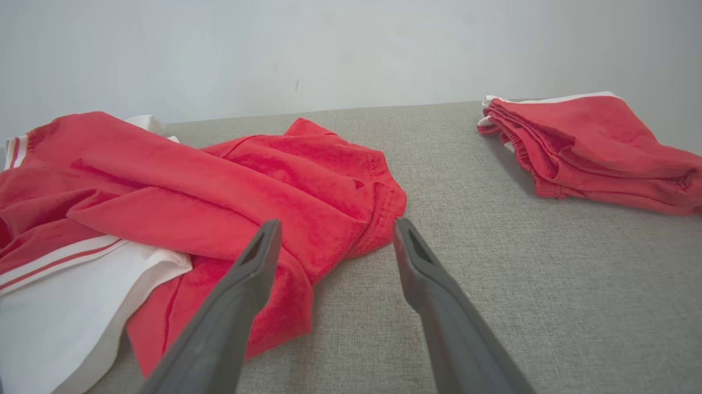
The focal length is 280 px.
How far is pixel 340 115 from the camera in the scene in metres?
0.387

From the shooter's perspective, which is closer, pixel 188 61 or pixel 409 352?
pixel 409 352

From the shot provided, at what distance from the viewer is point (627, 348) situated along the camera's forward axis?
0.435 feet

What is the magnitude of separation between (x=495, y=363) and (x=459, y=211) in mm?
166

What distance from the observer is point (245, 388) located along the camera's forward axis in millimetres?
129

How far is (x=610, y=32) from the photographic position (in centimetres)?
47.8

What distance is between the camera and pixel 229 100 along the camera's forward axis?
0.573m

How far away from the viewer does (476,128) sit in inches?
12.59

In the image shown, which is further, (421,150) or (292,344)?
(421,150)

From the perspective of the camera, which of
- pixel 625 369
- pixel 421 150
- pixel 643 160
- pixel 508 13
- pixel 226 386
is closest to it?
pixel 226 386

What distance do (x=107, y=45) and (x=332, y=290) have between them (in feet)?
2.187

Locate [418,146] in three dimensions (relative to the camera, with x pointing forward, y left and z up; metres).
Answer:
(0.291, -0.069, 0.052)

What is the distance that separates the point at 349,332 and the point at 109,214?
176 millimetres

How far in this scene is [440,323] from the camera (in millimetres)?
68

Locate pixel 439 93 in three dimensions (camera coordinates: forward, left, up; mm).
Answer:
(550, -170, 199)

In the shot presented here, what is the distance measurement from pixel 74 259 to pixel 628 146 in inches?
16.17

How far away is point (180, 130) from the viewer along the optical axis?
1.270 feet

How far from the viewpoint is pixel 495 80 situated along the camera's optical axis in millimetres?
532

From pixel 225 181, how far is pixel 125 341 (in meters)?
0.114

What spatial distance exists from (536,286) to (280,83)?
21.12 inches

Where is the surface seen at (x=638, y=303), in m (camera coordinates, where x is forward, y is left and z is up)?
(0.150, -0.166, -0.061)

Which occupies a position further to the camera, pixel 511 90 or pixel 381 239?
pixel 511 90

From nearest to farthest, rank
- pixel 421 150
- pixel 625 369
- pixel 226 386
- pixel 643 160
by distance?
pixel 226 386
pixel 625 369
pixel 643 160
pixel 421 150
